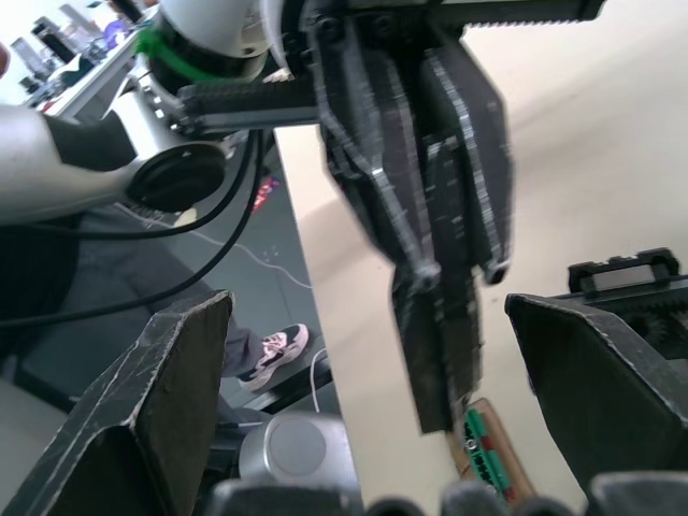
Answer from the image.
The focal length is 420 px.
(1) Measure how far point (643, 258) and point (155, 20) are from each other.
(A) 39.4 centimeters (B) 62.2 centimeters (C) 24.9 centimeters (D) 98.3 centimeters
Solution: (C)
(2) Length of the straight line joining point (199, 340) and point (616, 346)?
(A) 3.8 centimeters (B) 14.3 centimeters (C) 7.4 centimeters
Solution: (C)
(3) Looking at this photo, what's the depth of point (616, 346)?
(A) 4.0 centimeters (B) 6.8 centimeters (C) 1.3 centimeters (D) 2.3 centimeters
Solution: (B)
(4) Would point (476, 159) be more than 20 centimeters from the camera in this shot?
(A) No (B) Yes
Solution: (A)
